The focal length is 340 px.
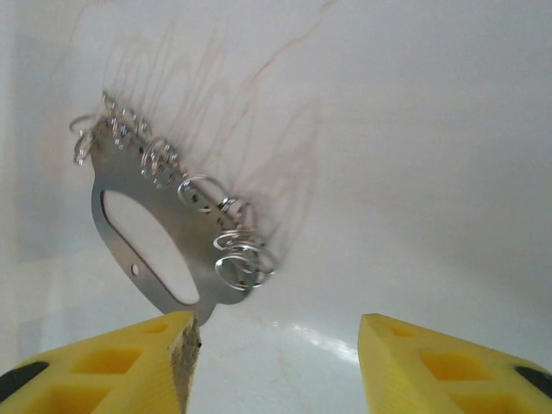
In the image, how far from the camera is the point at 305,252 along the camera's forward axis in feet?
0.466

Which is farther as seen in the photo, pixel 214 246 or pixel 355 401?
pixel 214 246

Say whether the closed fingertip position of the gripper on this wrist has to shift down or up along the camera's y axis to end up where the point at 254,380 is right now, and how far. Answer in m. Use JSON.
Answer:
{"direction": "down", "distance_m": 0.051}

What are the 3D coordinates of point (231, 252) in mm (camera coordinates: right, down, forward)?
(-21, 22, 163)

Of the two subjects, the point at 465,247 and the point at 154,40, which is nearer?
the point at 465,247

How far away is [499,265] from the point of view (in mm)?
104

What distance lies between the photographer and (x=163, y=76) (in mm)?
182

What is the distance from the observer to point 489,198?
0.341 ft

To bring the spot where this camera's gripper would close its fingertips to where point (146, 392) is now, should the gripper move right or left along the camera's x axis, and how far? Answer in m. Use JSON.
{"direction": "left", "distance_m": 0.024}

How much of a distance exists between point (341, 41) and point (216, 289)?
126mm

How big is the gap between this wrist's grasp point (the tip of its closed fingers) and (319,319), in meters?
0.052

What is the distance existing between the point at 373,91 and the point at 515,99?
43mm

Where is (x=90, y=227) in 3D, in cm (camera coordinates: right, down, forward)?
(-13.0, 1.4, 23.7)

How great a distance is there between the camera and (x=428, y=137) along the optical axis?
11.2 cm

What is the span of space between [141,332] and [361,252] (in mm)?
83

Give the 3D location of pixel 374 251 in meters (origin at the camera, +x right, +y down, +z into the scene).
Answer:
(0.037, 0.016, 0.126)

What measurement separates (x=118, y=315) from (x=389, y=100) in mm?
212

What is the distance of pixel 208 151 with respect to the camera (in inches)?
6.60

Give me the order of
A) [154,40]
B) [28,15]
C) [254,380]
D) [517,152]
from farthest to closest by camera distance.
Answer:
[28,15] → [154,40] → [254,380] → [517,152]

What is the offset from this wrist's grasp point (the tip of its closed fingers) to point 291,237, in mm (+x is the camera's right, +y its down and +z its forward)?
(6, -21, 51)

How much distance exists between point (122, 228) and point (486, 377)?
0.207 metres

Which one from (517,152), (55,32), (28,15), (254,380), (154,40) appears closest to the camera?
(517,152)

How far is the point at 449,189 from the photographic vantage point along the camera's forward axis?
0.110 meters

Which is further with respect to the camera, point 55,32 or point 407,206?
point 55,32

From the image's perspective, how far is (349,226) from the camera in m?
0.130

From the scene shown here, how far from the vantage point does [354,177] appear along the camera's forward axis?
0.128m
